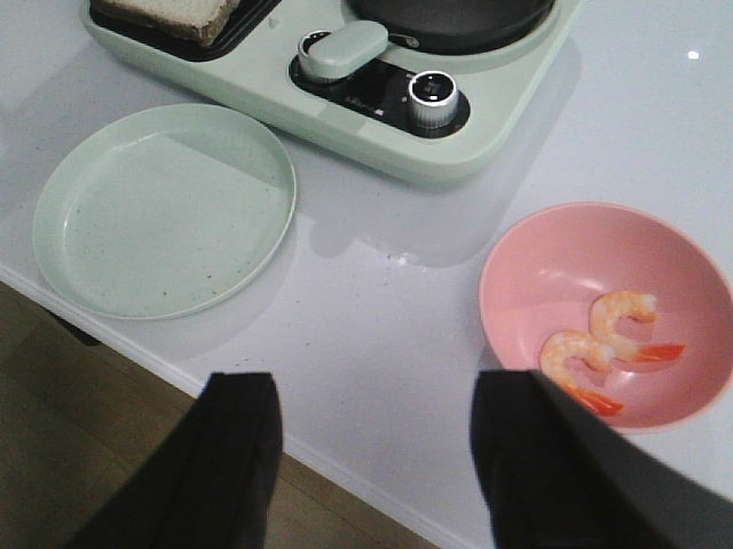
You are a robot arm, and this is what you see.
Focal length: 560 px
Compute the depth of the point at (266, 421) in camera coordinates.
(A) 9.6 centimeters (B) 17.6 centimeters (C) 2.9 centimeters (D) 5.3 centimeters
A
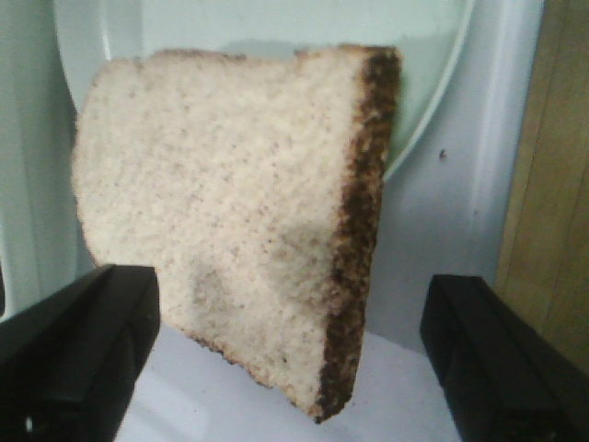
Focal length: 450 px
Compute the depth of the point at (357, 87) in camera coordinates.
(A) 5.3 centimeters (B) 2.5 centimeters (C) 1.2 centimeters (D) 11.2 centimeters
D
